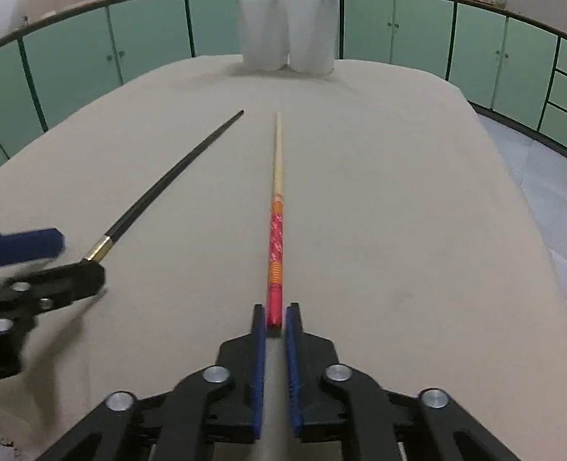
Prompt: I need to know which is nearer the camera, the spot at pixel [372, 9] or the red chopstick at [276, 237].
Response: Depth-wise, of the spot at pixel [372, 9] and the red chopstick at [276, 237], the nearer is the red chopstick at [276, 237].

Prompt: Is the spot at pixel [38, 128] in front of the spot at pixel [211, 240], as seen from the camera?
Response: no

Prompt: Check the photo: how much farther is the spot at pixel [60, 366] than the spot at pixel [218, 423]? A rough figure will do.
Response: The distance from the camera to the spot at pixel [60, 366] minus the distance to the spot at pixel [218, 423] comes out to 46 mm.

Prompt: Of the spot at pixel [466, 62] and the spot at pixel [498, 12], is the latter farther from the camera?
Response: no

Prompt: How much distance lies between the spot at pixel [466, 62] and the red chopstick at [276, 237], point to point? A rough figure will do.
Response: Going straight from the spot at pixel [466, 62] to the red chopstick at [276, 237] covers 2226 mm.

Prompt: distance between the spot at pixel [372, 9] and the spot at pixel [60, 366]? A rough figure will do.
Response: The spot at pixel [372, 9] and the spot at pixel [60, 366] sit about 2602 mm from each other.

